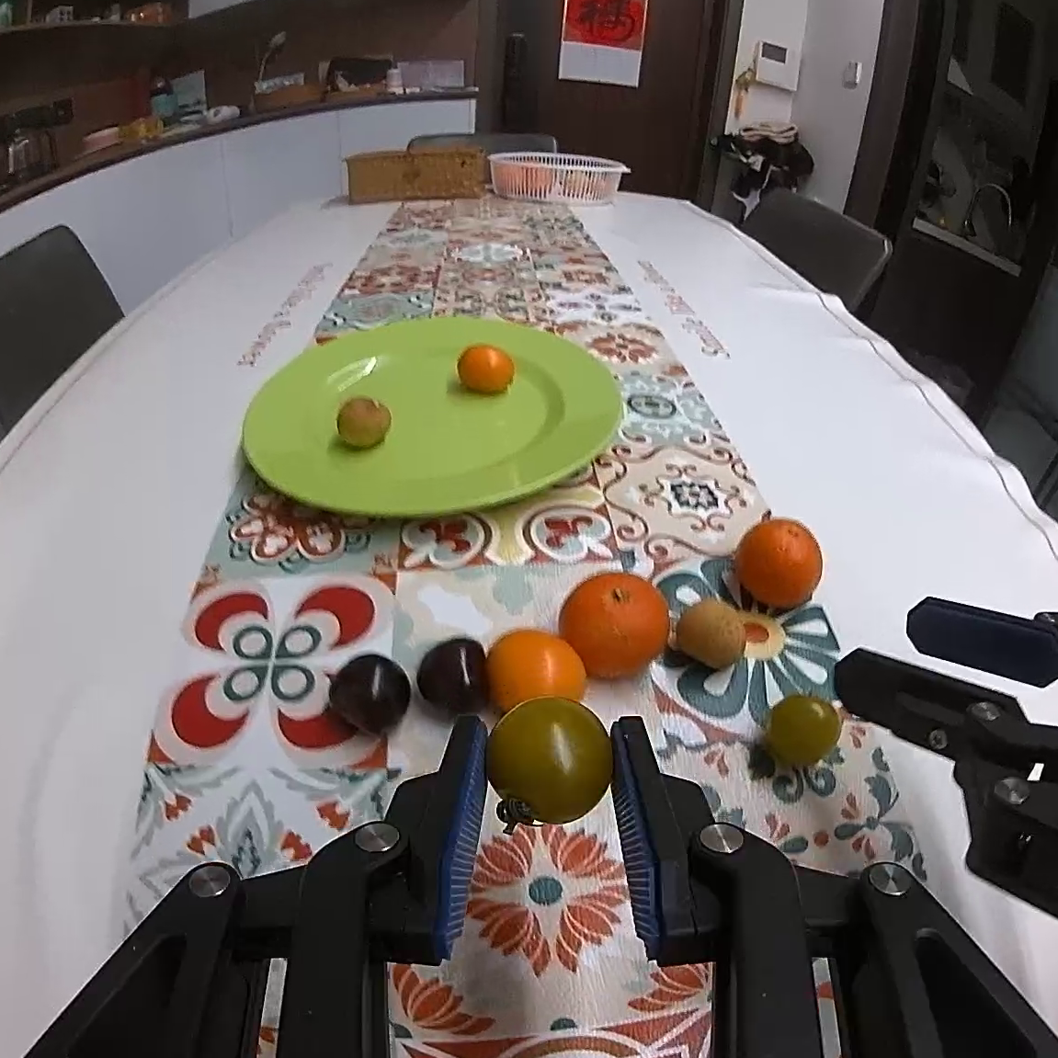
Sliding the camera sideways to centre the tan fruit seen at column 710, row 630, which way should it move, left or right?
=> right
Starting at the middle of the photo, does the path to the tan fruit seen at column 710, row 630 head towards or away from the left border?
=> away from
